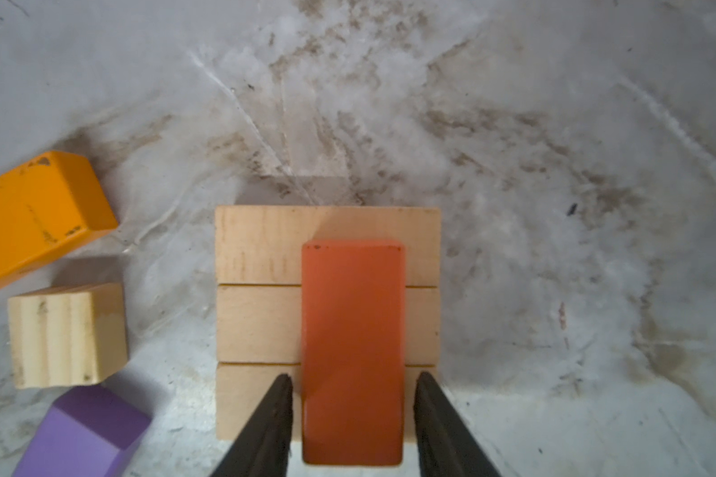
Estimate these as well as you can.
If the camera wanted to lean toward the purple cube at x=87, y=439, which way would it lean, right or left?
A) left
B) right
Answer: A
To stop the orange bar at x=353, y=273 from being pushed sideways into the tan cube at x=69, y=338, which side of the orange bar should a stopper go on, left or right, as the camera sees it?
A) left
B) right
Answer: A
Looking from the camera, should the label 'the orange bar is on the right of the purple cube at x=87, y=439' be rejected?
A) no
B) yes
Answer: A
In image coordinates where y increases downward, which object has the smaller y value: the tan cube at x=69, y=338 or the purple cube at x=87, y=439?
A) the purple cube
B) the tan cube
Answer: B
